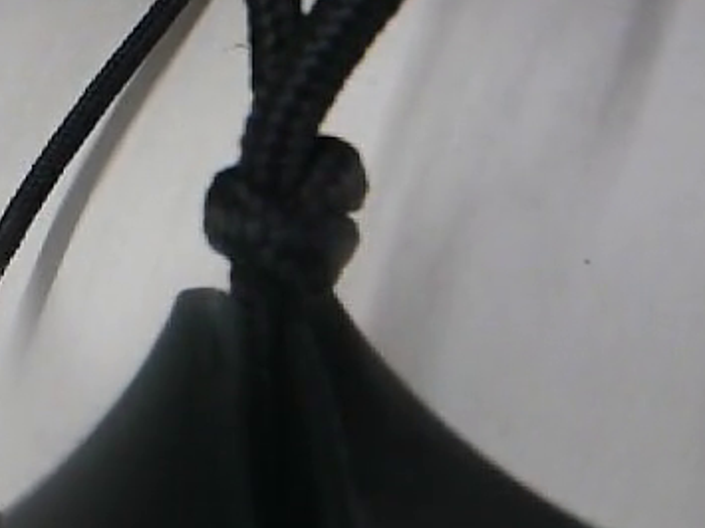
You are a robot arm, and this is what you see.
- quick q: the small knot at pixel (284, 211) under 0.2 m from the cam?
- Yes
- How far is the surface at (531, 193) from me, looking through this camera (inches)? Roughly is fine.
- 9 in
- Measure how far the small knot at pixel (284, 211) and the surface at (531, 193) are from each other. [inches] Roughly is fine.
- 5 in
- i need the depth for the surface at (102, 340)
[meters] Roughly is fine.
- 0.26 m
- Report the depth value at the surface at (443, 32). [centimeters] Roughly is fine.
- 24 cm
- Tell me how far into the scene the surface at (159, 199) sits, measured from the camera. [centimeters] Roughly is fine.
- 26 cm
